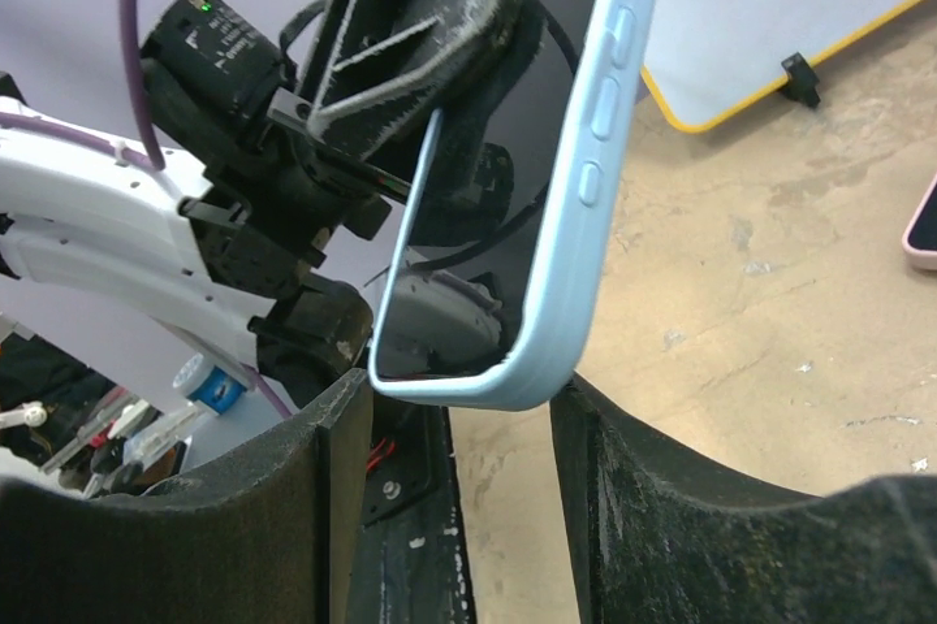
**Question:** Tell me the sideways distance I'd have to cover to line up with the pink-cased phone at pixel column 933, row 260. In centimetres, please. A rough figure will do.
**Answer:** Just about 23cm right.

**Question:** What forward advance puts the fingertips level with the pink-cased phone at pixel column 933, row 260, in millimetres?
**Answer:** 114mm in the pointing direction.

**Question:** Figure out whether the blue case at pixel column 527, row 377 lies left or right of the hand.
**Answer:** For the blue case at pixel column 527, row 377, it's right.

